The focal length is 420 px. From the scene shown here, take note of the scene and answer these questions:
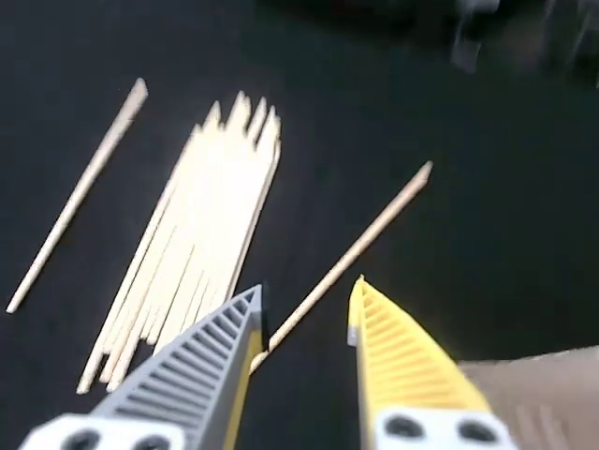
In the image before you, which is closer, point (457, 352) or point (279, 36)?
point (457, 352)

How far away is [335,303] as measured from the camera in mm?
270

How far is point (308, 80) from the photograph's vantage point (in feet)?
1.146

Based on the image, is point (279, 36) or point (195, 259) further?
point (279, 36)

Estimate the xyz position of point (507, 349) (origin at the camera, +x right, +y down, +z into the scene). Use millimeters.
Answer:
(135, 80, 265)

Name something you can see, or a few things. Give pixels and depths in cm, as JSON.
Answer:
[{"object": "single chopstick", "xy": [351, 251], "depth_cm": 28.7}]

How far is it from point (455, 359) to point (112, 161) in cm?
26.8

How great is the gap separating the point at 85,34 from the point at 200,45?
98mm

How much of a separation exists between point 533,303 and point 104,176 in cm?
30.4

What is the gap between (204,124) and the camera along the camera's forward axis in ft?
1.074

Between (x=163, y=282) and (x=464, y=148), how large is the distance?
0.240 m

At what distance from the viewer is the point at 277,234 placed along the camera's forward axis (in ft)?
0.951

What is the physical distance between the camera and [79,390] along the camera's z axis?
0.247 m

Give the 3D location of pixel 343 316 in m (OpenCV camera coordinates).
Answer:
(0.034, 0.061, 0.267)

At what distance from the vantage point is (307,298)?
0.890ft

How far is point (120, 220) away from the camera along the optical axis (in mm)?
291

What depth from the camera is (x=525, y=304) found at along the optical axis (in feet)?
0.905

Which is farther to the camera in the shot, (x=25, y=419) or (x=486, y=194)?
(x=486, y=194)
